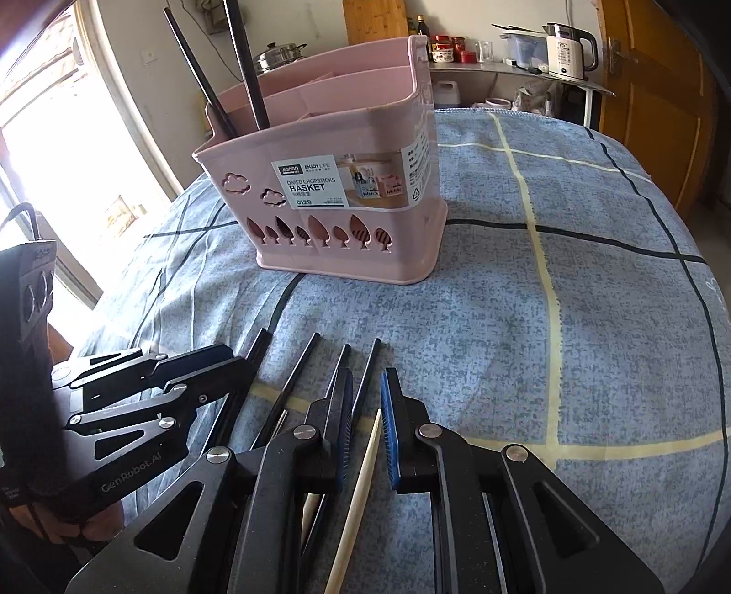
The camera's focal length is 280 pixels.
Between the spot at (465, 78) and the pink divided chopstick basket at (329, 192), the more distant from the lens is the spot at (465, 78).
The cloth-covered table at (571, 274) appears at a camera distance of 0.144m.
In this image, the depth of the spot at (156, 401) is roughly 0.103m.
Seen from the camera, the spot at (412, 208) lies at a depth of 0.137m.
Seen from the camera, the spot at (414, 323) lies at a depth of 0.154m.
